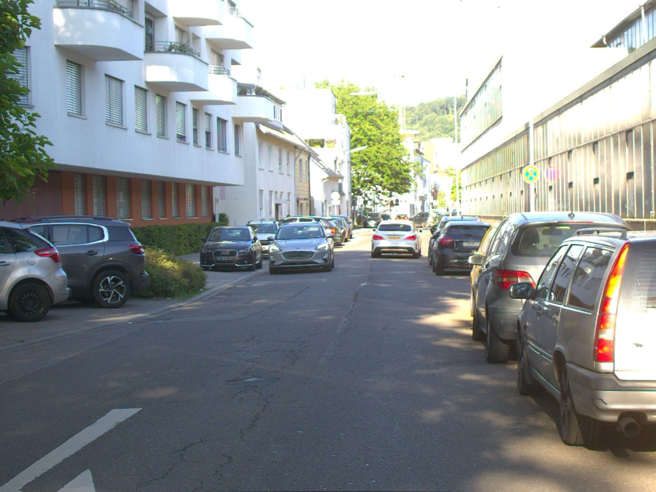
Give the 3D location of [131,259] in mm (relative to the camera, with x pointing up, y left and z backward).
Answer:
(-249, 3628, -25949)

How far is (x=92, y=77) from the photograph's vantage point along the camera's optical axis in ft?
134

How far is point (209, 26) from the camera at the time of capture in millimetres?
58410

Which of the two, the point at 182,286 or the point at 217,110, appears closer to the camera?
the point at 182,286

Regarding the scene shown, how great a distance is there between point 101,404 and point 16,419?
2.73 feet

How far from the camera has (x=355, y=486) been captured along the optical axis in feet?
25.6

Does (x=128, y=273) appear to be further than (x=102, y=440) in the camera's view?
Yes

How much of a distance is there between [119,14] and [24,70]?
9.69 meters

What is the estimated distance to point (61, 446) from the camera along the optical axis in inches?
370

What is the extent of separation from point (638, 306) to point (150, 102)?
40869mm

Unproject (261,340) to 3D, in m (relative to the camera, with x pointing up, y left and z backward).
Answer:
(-1.15, 0.81, -17.22)

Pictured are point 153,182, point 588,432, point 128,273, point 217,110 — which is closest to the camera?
point 588,432

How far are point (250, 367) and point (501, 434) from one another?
4891 mm

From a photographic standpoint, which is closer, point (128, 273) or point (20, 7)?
point (128, 273)

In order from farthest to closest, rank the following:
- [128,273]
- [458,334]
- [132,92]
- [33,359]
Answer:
1. [132,92]
2. [128,273]
3. [458,334]
4. [33,359]

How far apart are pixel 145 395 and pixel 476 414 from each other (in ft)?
9.84

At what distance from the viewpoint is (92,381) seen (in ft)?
43.4

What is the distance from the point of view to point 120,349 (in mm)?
16791

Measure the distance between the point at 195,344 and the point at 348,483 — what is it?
9.50 metres

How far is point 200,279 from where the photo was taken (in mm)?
30647

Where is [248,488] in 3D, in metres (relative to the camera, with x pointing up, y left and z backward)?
(-1.31, 0.43, -7.62)

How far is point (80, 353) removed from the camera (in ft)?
54.0

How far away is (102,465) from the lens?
8.56 meters
